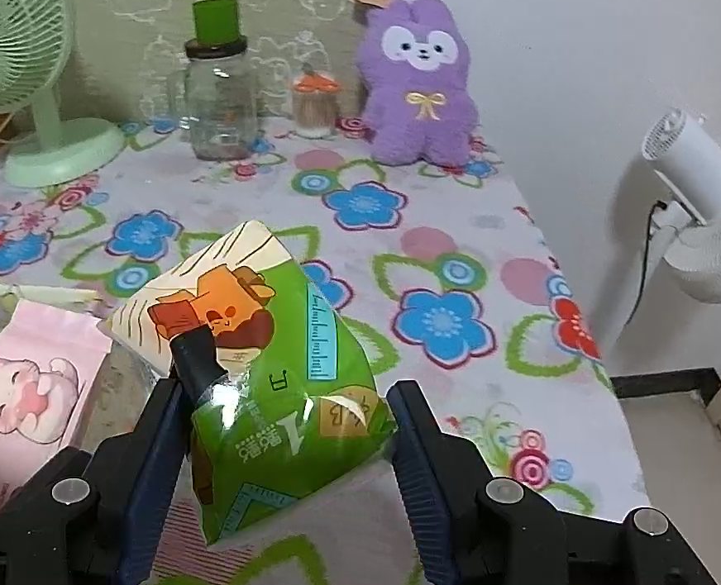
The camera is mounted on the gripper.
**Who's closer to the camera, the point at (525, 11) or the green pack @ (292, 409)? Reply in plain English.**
Should be the green pack @ (292, 409).

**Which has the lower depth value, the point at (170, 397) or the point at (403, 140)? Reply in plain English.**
It looks like the point at (170, 397) is nearer.

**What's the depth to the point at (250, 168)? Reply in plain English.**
I'd estimate 55.7 centimeters.

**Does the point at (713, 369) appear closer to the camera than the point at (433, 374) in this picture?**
No.

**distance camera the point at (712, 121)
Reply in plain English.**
I'd say 70.7 centimeters.

